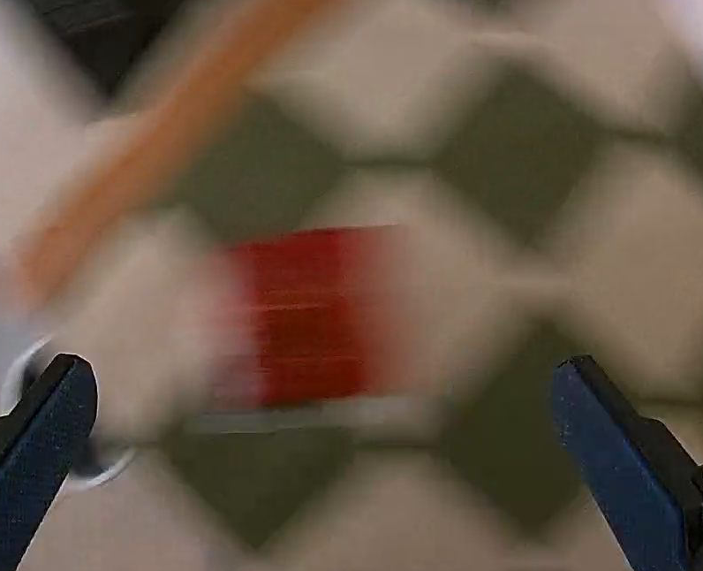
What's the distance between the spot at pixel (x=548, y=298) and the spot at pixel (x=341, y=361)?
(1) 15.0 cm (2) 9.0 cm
(2) 9.0 cm
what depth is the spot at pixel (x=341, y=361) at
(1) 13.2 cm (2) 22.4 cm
(2) 22.4 cm
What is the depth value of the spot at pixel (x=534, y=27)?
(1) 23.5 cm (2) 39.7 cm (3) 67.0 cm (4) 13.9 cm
(1) 23.5 cm
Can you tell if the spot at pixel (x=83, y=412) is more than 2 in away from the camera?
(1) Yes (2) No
(1) Yes
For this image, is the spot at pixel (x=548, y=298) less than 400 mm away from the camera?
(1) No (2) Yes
(2) Yes
